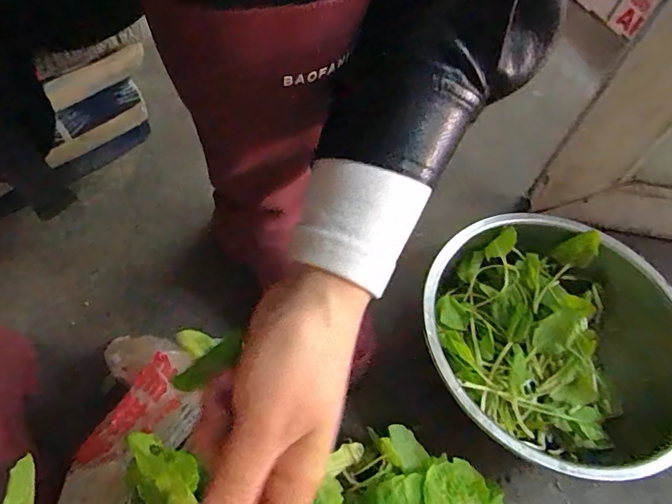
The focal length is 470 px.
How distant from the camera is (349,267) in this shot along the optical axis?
0.733ft

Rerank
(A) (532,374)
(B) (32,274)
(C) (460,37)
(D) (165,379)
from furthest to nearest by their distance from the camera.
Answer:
(B) (32,274)
(A) (532,374)
(D) (165,379)
(C) (460,37)

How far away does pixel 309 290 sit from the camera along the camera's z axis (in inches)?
8.75

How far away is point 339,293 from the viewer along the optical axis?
0.22 m

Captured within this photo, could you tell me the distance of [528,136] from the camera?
0.69 meters

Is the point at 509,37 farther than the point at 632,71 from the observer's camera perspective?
No

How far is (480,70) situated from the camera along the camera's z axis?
0.24 meters

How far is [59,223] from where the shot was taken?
22.45 inches

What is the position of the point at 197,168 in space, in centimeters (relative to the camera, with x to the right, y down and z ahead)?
(-18.5, -11.1, 61.0)

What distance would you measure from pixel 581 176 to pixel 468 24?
425 millimetres

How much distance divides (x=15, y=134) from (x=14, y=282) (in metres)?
0.27

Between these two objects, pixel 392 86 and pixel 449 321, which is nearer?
pixel 392 86

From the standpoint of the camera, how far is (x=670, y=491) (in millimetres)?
499

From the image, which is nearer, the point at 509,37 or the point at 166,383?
the point at 509,37

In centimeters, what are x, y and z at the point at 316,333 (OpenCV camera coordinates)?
(-1.0, 3.7, 21.4)

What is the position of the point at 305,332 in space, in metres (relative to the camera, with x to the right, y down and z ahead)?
(-0.014, 0.036, 0.212)

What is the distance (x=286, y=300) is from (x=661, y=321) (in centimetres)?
51.6

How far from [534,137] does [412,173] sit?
1.690ft

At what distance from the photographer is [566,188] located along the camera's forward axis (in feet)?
2.00

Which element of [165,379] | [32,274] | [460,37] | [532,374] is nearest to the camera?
[460,37]

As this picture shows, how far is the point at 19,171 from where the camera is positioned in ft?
1.11

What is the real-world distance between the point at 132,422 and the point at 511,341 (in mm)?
360
